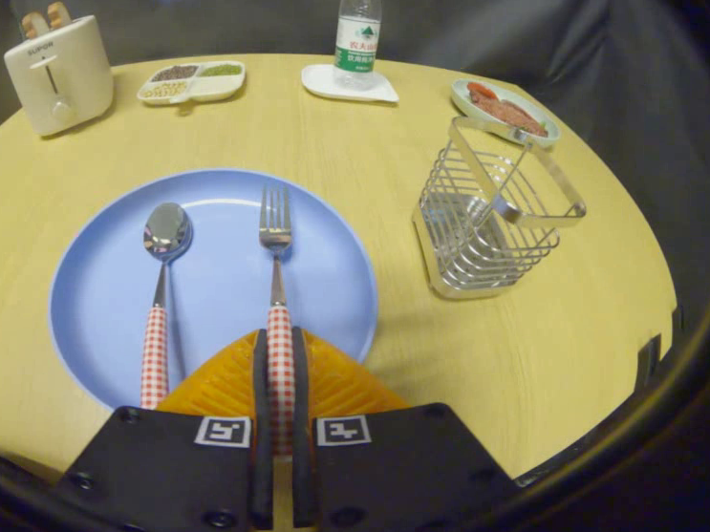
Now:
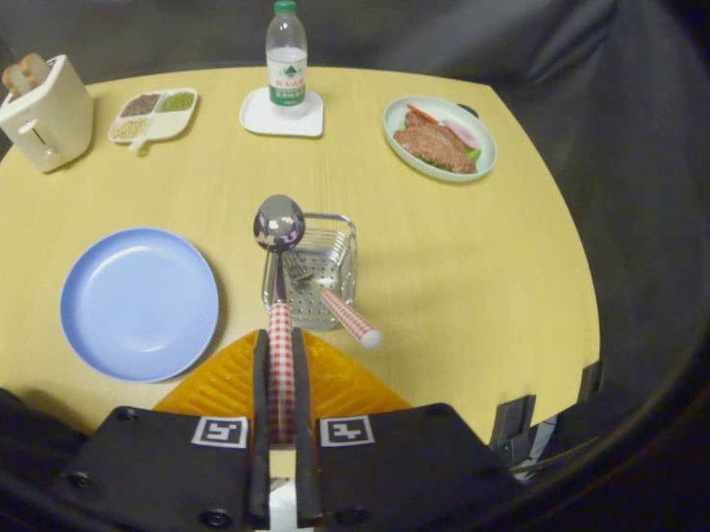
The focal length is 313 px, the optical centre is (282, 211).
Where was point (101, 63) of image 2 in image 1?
[124, 43]
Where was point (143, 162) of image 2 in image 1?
[184, 121]
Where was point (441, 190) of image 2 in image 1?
[525, 155]
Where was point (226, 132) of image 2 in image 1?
[284, 96]
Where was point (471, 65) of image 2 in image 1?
[498, 64]
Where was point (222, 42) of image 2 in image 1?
[261, 27]
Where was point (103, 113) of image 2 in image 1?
[126, 84]
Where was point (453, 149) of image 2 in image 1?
[526, 118]
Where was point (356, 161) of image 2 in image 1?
[440, 127]
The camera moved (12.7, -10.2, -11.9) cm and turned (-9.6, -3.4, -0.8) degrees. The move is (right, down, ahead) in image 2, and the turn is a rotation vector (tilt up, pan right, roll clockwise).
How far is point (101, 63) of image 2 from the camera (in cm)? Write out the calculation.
Same point in image 1: (124, 43)
Lens distortion: too large to triangulate
Estimated depth ≈ 61.8 cm
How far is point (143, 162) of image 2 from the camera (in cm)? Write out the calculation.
Same point in image 1: (184, 121)
Lens distortion: too large to triangulate
Estimated depth ≈ 47.3 cm
